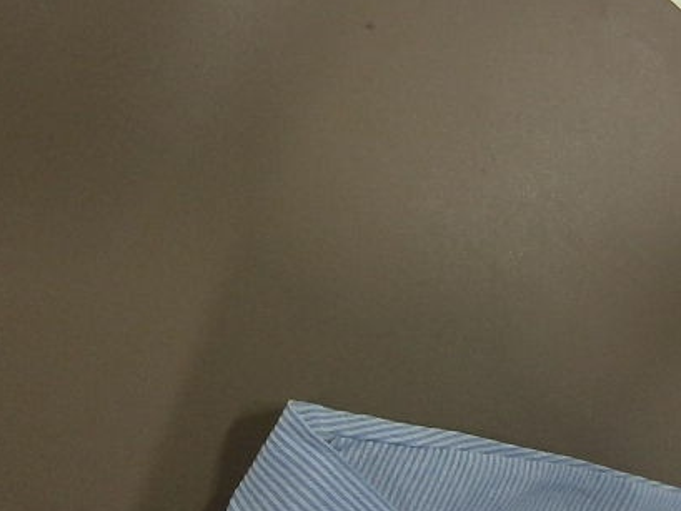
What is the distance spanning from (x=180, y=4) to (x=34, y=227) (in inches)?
3.56

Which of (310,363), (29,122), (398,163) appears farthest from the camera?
(398,163)

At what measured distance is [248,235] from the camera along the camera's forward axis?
0.264 meters

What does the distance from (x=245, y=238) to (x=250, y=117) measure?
4.3 centimetres

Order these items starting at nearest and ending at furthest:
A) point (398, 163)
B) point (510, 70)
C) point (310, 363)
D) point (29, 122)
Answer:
1. point (29, 122)
2. point (310, 363)
3. point (398, 163)
4. point (510, 70)

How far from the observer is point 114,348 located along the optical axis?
0.802ft

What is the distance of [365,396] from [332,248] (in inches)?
2.07

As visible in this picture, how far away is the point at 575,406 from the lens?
300mm

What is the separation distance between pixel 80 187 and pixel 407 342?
0.399 feet

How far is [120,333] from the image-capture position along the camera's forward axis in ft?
0.806

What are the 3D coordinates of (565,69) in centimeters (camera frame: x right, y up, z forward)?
(9.6, 8.0, 32.3)

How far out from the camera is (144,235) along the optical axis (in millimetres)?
252

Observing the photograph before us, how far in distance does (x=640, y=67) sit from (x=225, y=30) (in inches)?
7.41

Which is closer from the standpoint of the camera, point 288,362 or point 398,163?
point 288,362

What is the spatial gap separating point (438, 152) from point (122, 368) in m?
0.138

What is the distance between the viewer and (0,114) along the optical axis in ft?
0.793

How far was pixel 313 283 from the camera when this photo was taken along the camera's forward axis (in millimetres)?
270

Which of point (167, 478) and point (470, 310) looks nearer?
point (167, 478)

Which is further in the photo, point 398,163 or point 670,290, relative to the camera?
point 670,290

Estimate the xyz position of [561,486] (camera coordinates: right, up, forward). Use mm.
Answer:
(83, -87, 293)

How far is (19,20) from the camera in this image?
0.247m

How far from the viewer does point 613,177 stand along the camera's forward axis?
323 millimetres

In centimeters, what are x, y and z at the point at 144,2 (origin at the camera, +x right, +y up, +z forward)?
(-6.7, 8.6, 26.2)
